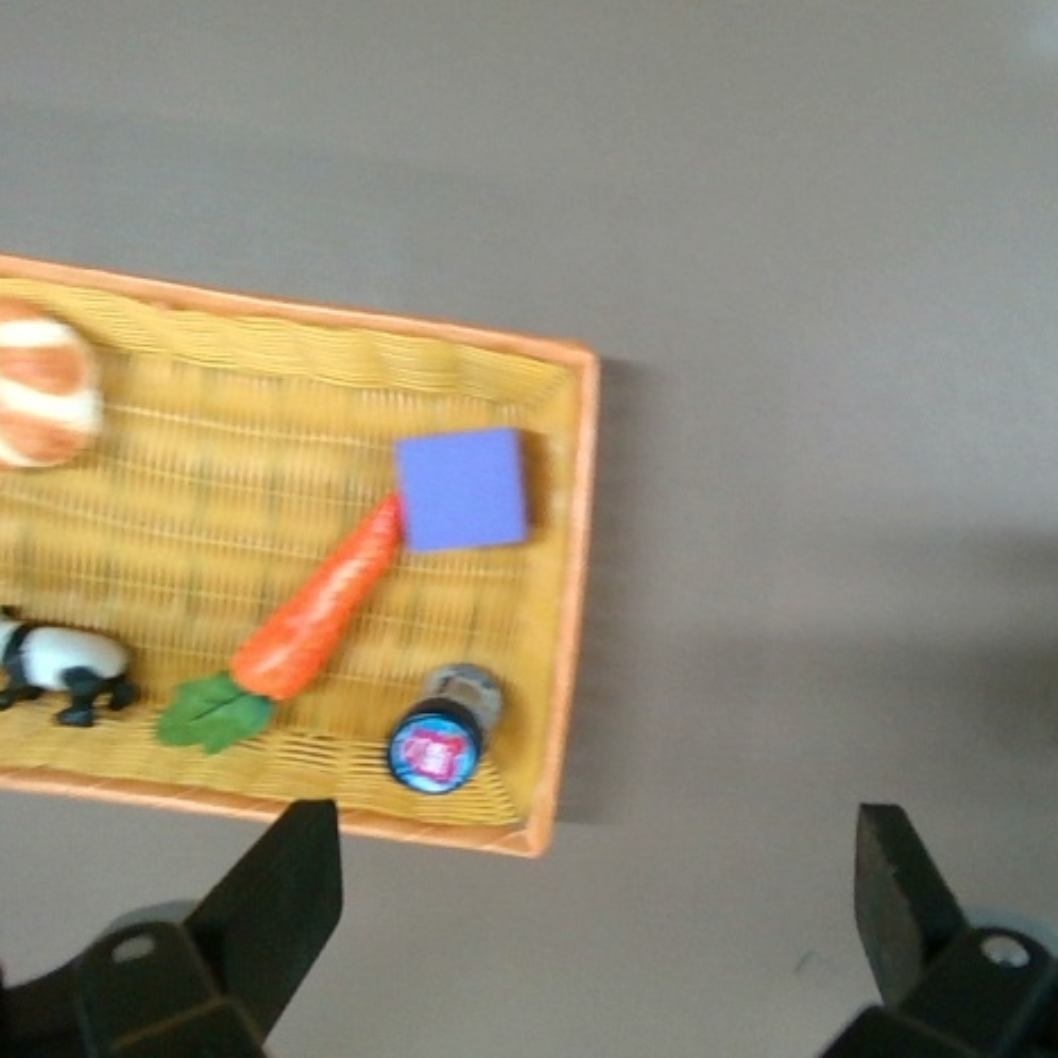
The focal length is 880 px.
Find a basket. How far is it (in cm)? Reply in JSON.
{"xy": [241, 456], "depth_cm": 51.7}
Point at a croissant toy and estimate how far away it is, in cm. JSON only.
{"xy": [23, 411], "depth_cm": 46.3}
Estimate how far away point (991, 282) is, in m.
0.530
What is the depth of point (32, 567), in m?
0.517
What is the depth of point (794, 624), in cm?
54.7
